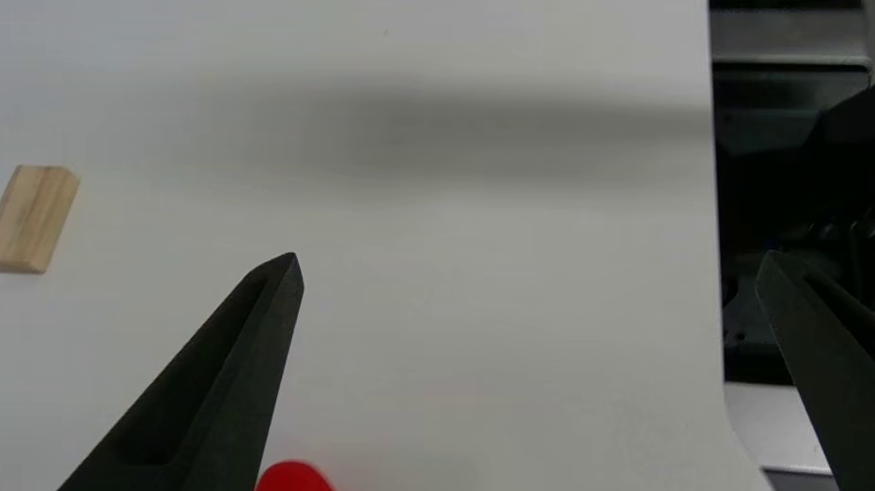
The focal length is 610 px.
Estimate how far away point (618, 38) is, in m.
0.352
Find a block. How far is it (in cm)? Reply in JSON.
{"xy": [17, 247], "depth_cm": 32.2}
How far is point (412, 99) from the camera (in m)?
0.350
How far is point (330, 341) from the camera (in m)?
0.302
